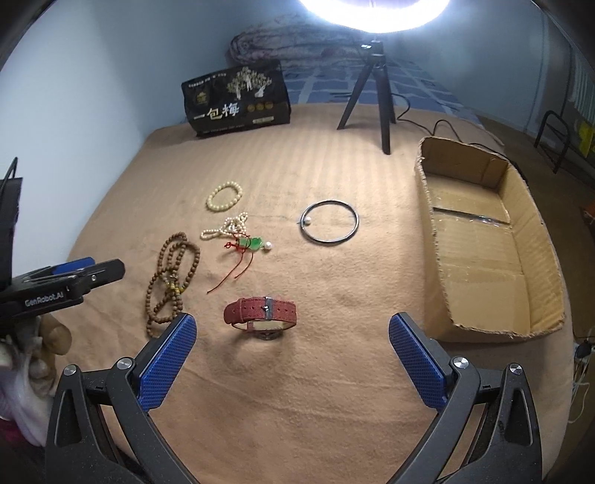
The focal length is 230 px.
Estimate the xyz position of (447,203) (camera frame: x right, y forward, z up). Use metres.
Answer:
(0.205, 0.250, 0.059)

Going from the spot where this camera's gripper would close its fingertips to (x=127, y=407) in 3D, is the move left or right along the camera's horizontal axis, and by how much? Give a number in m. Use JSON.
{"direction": "left", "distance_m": 0.049}

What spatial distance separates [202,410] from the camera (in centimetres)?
17.0

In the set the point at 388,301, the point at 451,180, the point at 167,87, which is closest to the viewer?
the point at 388,301

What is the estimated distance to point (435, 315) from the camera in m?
0.15

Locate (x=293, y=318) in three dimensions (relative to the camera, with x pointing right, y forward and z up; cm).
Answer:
(0.0, 18.2, -5.9)

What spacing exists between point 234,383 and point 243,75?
0.52 meters

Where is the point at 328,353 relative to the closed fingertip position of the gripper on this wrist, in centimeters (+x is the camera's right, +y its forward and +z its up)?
(3.1, 6.0, -5.9)

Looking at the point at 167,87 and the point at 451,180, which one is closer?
the point at 451,180

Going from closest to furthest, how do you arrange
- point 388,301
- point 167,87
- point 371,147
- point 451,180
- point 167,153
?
point 388,301 < point 451,180 < point 371,147 < point 167,153 < point 167,87

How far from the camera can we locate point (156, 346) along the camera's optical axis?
7.4 centimetres

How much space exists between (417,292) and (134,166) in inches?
26.45

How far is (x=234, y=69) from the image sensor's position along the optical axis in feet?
1.17

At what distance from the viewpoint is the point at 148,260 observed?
288mm

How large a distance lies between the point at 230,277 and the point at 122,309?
177 millimetres

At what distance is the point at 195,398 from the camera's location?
17.7cm

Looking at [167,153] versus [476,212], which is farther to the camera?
[167,153]

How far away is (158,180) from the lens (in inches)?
16.05

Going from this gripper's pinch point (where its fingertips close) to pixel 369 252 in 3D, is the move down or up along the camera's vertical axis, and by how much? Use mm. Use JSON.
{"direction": "up", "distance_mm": 31}

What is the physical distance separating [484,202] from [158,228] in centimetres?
50.0

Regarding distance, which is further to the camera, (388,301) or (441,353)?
(388,301)

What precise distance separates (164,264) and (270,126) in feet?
1.18

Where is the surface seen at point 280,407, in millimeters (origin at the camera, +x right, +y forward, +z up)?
(-11, 167, -141)

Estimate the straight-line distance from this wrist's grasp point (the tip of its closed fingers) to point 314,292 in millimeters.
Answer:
98

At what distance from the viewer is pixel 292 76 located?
0.75 m

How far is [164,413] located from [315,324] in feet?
0.64

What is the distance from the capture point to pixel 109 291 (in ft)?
0.88
